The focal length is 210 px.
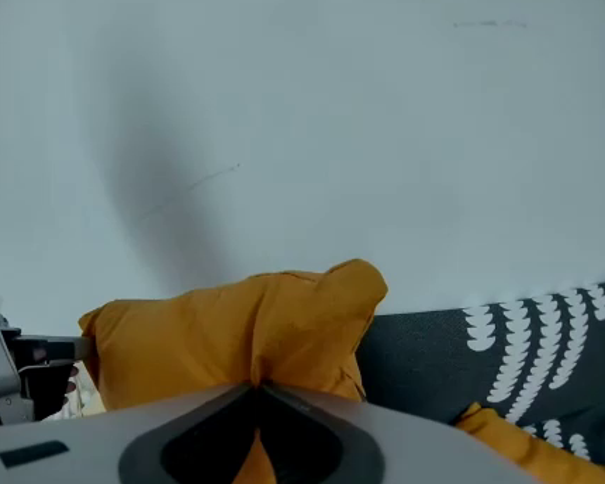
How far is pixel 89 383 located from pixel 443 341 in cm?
105.4

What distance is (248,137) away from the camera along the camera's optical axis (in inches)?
9.78

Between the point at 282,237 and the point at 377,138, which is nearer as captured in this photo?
the point at 377,138

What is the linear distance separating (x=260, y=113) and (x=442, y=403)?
19.90 inches

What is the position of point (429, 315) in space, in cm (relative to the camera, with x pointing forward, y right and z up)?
(30.5, 20.2, -10.7)

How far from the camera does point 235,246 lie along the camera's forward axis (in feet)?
1.089

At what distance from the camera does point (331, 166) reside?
0.820 ft

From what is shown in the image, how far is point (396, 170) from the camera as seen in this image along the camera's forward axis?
0.780 feet

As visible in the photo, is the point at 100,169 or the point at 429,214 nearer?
the point at 429,214

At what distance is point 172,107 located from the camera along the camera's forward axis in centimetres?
23.8

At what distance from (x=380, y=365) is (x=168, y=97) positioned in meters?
0.504

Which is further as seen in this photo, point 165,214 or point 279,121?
point 165,214

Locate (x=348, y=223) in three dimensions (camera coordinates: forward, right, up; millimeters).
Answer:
(279, 59, 25)

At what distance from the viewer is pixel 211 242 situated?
338 mm

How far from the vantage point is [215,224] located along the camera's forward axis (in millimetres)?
319

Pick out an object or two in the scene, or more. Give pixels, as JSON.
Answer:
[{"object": "cushion", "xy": [234, 324]}]

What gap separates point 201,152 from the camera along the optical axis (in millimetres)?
266

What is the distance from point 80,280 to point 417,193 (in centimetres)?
105.5
